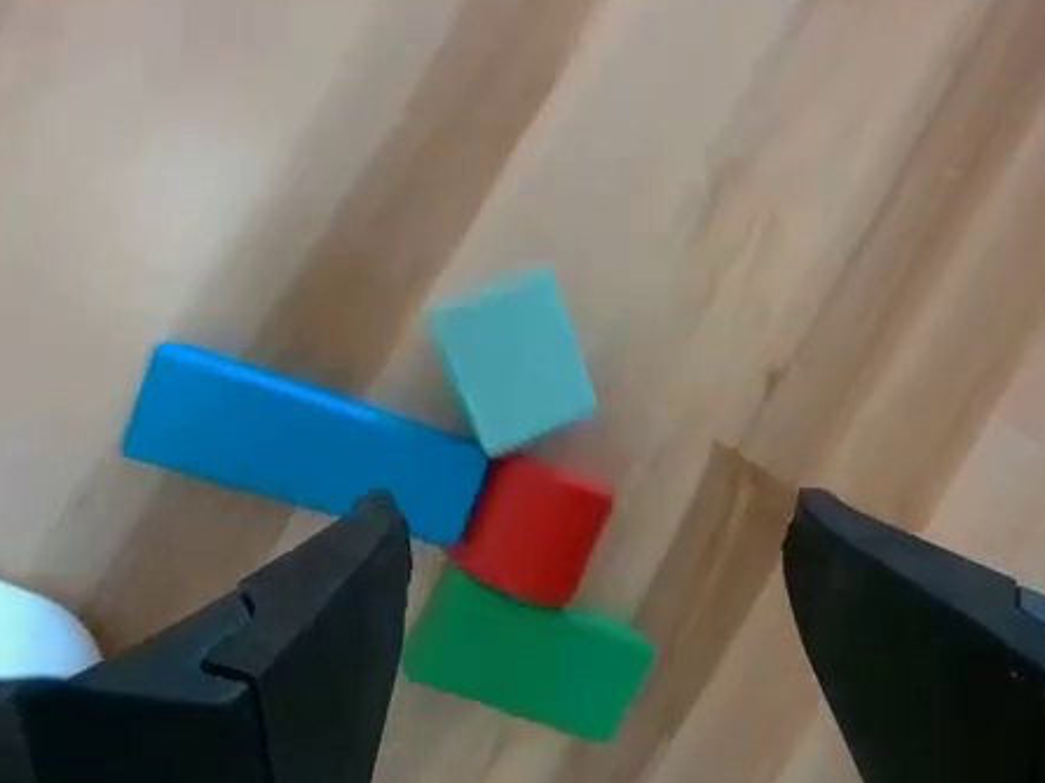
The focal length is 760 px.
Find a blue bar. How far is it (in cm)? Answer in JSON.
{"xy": [305, 441], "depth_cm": 16.5}
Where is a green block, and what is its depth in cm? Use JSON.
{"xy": [528, 652], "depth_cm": 19.0}
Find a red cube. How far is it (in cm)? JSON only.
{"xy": [535, 528], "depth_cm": 18.1}
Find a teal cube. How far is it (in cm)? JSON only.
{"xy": [516, 362], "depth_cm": 17.3}
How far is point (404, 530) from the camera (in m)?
0.097
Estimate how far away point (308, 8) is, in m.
0.164
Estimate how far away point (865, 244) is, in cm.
21.8
